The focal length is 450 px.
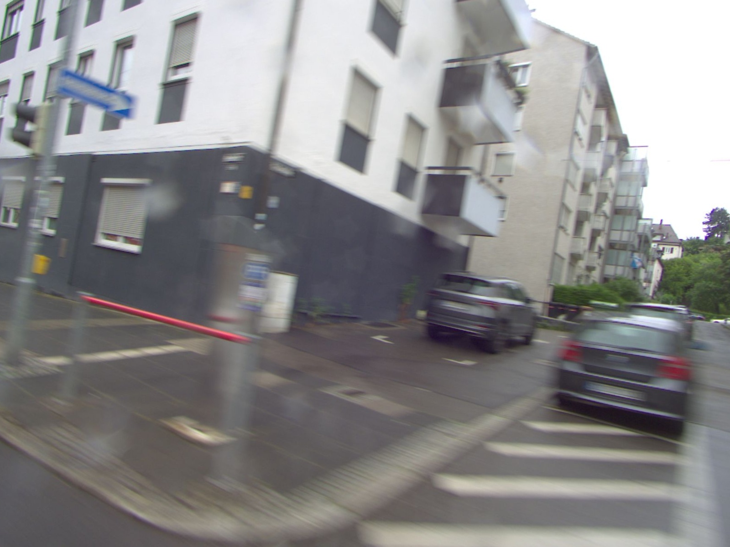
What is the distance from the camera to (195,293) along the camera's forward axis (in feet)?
26.8

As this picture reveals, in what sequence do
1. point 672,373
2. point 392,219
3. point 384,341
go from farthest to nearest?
1. point 392,219
2. point 384,341
3. point 672,373

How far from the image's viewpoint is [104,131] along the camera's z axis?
36.7 ft

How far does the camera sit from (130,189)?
1015 centimetres

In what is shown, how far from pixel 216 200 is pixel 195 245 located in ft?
3.06

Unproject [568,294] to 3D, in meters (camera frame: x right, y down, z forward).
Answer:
(11.58, 1.14, 25.50)

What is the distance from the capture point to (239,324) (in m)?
3.70

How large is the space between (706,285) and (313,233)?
84378 mm

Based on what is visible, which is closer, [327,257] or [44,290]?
[327,257]

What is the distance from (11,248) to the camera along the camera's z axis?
551 inches

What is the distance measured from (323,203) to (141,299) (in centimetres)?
416

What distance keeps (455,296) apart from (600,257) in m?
27.8

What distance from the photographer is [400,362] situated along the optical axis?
25.3ft

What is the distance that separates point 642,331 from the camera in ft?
18.9

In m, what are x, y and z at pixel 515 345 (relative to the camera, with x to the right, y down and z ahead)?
(3.94, 1.81, 11.68)

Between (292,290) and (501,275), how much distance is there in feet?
66.6

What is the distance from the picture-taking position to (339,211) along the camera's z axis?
9945mm

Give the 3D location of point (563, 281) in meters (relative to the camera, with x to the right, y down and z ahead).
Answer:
(12.28, 0.47, 27.74)

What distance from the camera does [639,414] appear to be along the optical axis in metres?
5.42

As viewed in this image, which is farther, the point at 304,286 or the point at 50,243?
the point at 50,243

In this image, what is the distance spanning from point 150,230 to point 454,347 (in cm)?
693

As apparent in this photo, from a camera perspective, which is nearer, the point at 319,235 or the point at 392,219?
the point at 319,235

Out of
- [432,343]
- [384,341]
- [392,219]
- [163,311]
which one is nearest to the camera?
[163,311]
